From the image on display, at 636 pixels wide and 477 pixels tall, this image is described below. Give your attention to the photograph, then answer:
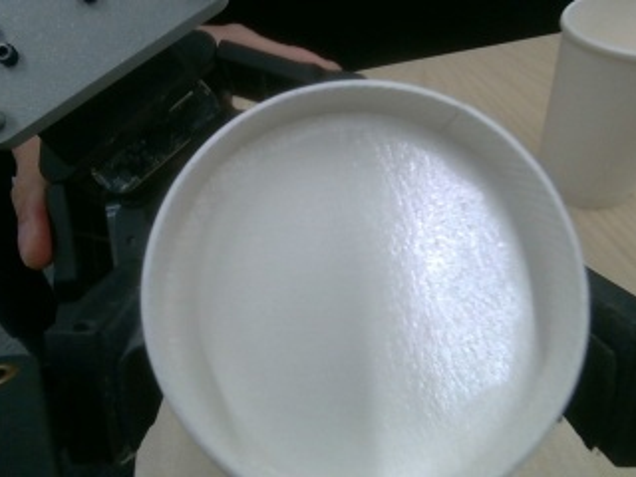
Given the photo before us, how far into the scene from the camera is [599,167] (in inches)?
10.43

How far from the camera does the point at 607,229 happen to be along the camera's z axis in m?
0.274

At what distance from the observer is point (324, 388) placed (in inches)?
2.83

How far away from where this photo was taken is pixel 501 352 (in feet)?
0.245

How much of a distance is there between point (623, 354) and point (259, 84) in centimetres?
12.6

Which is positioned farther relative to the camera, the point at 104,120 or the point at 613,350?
the point at 104,120

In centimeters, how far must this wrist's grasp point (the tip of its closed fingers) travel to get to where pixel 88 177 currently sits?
8.7

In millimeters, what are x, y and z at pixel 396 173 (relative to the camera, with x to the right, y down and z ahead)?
(14, -12, 80)

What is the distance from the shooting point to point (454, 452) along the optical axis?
69 mm

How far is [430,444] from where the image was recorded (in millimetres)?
70

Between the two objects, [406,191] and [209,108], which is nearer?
[406,191]

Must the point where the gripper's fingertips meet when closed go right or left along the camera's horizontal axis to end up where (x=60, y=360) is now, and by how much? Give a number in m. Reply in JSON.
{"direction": "left", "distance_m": 0.043}

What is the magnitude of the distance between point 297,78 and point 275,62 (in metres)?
0.010

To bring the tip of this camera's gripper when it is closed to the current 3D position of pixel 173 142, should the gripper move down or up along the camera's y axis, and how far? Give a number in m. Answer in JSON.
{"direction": "up", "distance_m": 0.037}

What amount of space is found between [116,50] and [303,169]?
48mm

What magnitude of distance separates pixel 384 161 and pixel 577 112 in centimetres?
22.5

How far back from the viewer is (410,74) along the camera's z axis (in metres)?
0.415

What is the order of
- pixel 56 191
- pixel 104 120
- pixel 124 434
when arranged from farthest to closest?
pixel 56 191
pixel 104 120
pixel 124 434

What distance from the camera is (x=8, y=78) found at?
85mm

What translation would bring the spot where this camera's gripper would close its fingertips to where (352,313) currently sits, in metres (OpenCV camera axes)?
(0.001, 0.006, -0.038)

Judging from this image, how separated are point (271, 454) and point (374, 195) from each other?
47 millimetres

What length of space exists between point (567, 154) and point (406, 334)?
9.88 inches

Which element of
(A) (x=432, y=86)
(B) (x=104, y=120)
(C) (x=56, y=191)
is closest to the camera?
(B) (x=104, y=120)

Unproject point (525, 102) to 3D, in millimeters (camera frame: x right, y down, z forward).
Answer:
(175, -115, 369)

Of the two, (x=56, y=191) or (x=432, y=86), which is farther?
(x=432, y=86)

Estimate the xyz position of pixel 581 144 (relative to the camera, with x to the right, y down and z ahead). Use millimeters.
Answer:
(156, -56, 260)

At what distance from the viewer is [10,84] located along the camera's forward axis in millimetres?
85
